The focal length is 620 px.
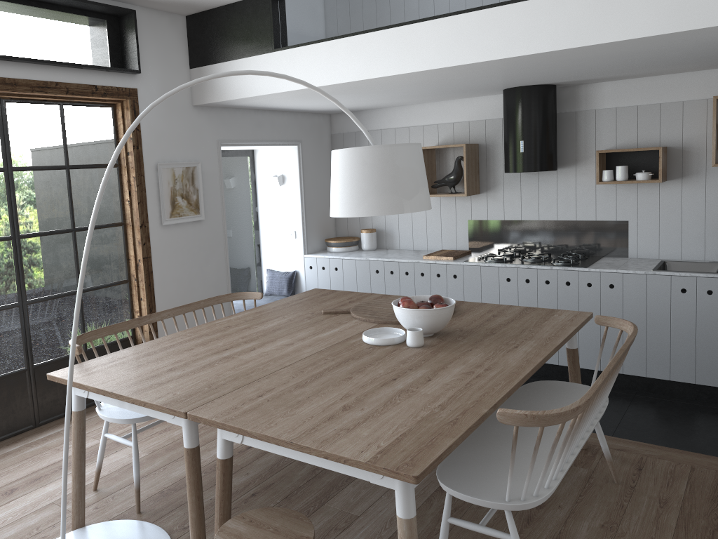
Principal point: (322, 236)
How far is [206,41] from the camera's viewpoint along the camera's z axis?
15.7 feet

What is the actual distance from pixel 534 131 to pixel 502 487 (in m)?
3.36

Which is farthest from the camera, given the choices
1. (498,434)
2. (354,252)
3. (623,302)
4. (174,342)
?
(354,252)

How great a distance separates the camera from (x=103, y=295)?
450 cm

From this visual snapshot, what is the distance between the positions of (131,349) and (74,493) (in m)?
0.69

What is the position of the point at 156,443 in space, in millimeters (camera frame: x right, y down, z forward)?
(-1010, 1257, 3754)

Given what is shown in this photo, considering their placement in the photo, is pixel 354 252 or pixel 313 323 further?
pixel 354 252

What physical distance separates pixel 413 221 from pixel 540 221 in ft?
4.02

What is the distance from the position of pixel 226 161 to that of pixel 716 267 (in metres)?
4.25

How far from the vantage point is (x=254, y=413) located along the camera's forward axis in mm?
2211

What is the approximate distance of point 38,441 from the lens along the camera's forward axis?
12.8 ft

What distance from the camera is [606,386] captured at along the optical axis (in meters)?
2.50

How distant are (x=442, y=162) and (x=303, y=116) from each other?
56.6 inches

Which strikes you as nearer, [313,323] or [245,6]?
[313,323]

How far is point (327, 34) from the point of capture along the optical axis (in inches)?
166

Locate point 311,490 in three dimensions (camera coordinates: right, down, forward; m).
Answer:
(-0.05, 1.28, 3.11)

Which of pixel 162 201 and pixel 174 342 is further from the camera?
pixel 162 201

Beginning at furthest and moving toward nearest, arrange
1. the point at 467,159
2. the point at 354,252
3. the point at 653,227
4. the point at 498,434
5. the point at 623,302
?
1. the point at 354,252
2. the point at 467,159
3. the point at 653,227
4. the point at 623,302
5. the point at 498,434

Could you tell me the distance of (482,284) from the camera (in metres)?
5.10

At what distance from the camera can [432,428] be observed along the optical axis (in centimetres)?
200

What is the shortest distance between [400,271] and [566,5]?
2.83 meters

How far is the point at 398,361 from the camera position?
106 inches

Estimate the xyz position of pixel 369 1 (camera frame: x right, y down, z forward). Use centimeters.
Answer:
(29, -151, 399)
